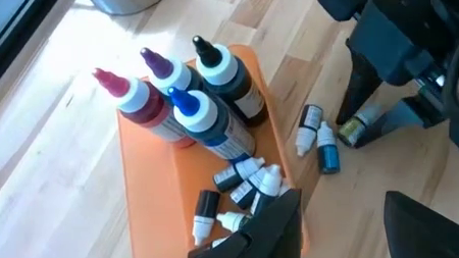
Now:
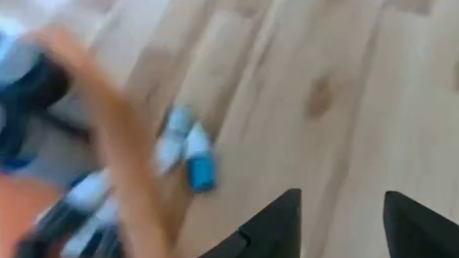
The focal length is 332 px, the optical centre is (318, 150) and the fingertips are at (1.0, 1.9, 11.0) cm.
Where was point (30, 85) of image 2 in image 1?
[230, 86]
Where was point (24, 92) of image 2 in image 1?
[226, 91]
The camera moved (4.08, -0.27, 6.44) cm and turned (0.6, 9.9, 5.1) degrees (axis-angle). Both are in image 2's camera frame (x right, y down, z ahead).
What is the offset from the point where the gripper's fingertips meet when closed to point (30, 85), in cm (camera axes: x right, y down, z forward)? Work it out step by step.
In image 1: (230, 86)
Lens distortion: small
Without the rotation = (230, 86) rotated by (-0.6, -9.9, -5.1) degrees = (160, 97)
Parallax in x = 160 - 30 = 130 px
Pixels from centre = 160 - 318 = -158 px
Depth = (focal length * move right - pixels from centre * move ahead) / parallax = (332 * 4.08 - (-158) * 6.44) / 130 = (1354.56 - (-1017.52)) / 130 = 2372.08 / 130 = 18.2 cm
Right of the camera ~ -16.1 cm
Down from the camera ~ -3.6 cm
From the fingertips = (right, down, depth) - fingertips = (-16.1, -3.6, 18.2) - (1.0, 1.9, 11.0) = (-17.1, -5.5, 7.2) cm
Between the fingers? no
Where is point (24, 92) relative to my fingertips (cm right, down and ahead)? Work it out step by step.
In image 1: (226, 91)
Lens distortion: small
Without the rotation = (226, 91) rotated by (-0.6, -9.9, -5.1) degrees = (156, 102)
Parallax in x = 156 - 24 = 132 px
Pixels from centre = 156 - 318 = -162 px
Depth = (focal length * move right - pixels from centre * move ahead) / parallax = (332 * 4.08 - (-162) * 6.44) / 132 = (1354.56 - (-1043.28)) / 132 = 2397.84 / 132 = 18.2 cm
Right of the camera ~ -16.3 cm
Down from the camera ~ -3.2 cm
From the fingertips = (right, down, depth) - fingertips = (-16.3, -3.2, 18.2) - (1.0, 1.9, 11.0) = (-17.3, -5.1, 7.2) cm
Between the fingers? no
